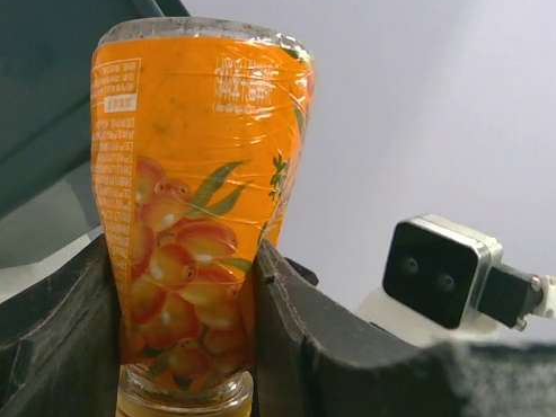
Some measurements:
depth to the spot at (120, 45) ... 10.0 cm
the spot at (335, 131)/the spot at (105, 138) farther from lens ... The spot at (335, 131)
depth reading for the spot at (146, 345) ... 7.9 cm
